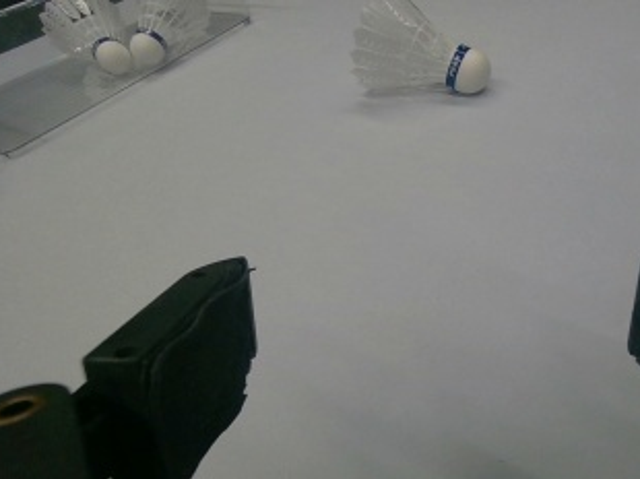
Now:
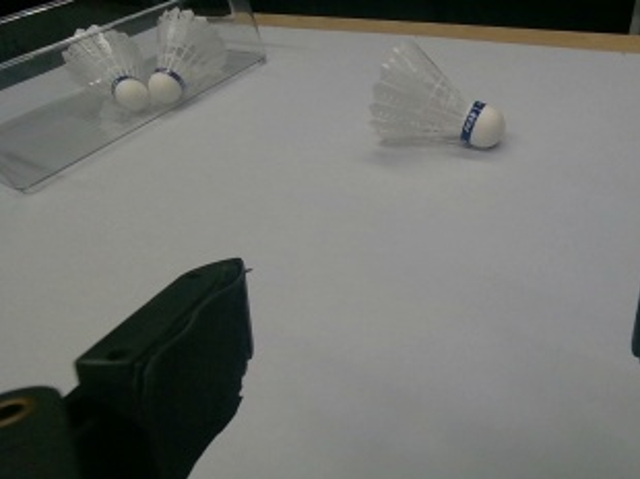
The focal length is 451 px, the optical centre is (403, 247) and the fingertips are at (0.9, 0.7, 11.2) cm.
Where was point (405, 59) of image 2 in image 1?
[386, 2]
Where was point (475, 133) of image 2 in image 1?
[460, 78]
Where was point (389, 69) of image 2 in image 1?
[369, 13]
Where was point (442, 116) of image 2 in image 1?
[426, 62]
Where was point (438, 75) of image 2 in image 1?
[420, 18]
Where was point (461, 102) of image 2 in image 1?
[444, 46]
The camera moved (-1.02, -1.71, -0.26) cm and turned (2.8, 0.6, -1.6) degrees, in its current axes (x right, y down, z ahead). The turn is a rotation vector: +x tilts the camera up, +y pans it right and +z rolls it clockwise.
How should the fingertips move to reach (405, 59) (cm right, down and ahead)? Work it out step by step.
Match in image 1: (386, 2)
Lens distortion: small
With the camera's turn undone = (386, 2) rotated by (-2.8, -0.6, 1.6) degrees = (388, 29)
Parallax in y = 29 - 59 = -30 px
Pixels from centre = 29 - 247 = -218 px
Depth = (focal length · move down - pixels from centre · move ahead) / parallax = (451 · (-1.71) - (-218) · (-0.26)) / (-30) = (-771.21 - 56.68) / (-30) = -827.89 / (-30) = 27.6 cm
Right of the camera = (x - centre x) · depth / focal length = (405 - 403) · 27.6 / 451 = 0.1 cm
Down from the camera = (y - centre y) · depth / focal length = (59 - 247) · 27.6 / 451 = -11.5 cm
Offset = (right, down, depth) - fingertips = (0.1, -11.5, 27.6) - (0.9, 0.7, 11.2) = (-0.8, -12.2, 16.4) cm
Between the fingers? no
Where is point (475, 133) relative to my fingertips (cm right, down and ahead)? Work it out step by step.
Match in image 1: (460, 78)
Lens distortion: small
With the camera's turn undone = (460, 78) rotated by (-2.8, -0.6, 1.6) degrees = (459, 104)
Parallax in y = 104 - 133 = -29 px
Pixels from centre = 104 - 247 = -143 px
Depth = (focal length · move down - pixels from centre · move ahead) / parallax = (451 · (-1.71) - (-143) · (-0.26)) / (-29) = (-771.21 - 37.18) / (-29) = -808.39 / (-29) = 27.9 cm
Right of the camera = (x - centre x) · depth / focal length = (475 - 403) · 27.9 / 451 = 4.5 cm
Down from the camera = (y - centre y) · depth / focal length = (133 - 247) · 27.9 / 451 = -7.1 cm
Offset = (right, down, depth) - fingertips = (4.5, -7.1, 27.9) - (0.9, 0.7, 11.2) = (3.6, -7.8, 16.7) cm
Between the fingers? no
